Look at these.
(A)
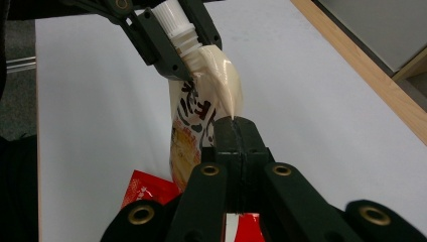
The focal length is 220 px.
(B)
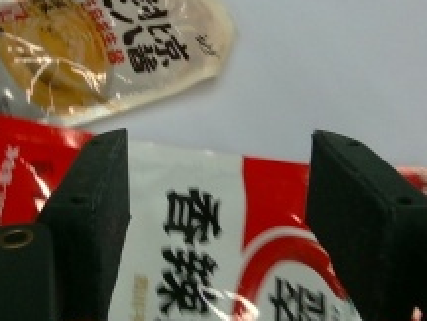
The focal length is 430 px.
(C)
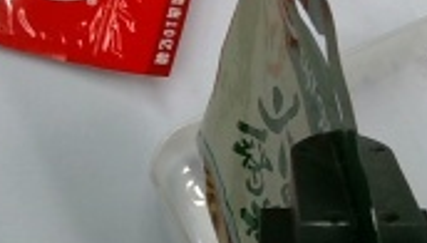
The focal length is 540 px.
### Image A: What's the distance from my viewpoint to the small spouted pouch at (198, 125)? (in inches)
4.8

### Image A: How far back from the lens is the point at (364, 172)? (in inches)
11.3

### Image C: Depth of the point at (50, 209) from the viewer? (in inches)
11.5

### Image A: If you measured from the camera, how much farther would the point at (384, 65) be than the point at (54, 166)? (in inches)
40.5

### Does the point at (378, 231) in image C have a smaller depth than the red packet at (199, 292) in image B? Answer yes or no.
Yes.

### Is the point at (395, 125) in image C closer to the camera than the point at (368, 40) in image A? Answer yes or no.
Yes.

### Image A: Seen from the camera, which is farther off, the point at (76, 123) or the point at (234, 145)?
point at (76, 123)

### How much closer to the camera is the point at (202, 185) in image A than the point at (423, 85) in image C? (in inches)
11.3

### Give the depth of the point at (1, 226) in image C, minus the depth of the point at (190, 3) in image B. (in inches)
1.9

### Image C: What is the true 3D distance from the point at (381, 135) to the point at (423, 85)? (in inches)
1.9

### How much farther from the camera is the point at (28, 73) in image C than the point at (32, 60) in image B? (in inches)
4.6

